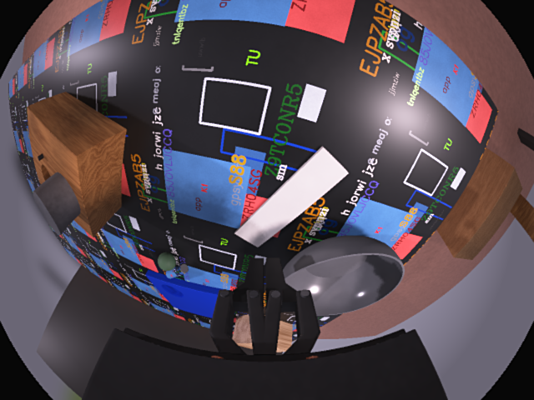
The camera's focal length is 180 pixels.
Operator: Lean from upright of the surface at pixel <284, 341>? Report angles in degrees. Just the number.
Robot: 0
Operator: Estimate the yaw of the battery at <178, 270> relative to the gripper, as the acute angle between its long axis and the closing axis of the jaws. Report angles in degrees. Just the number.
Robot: 38
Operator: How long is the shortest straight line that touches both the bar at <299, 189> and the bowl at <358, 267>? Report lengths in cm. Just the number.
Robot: 2.6
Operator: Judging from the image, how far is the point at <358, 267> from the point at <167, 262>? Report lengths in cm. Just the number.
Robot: 23.4
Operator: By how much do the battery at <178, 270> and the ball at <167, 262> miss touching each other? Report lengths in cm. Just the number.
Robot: 0.6
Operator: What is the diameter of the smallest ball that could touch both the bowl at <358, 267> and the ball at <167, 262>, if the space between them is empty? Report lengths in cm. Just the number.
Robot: 13.7
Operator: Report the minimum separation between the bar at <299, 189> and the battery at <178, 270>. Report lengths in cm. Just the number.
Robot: 11.4
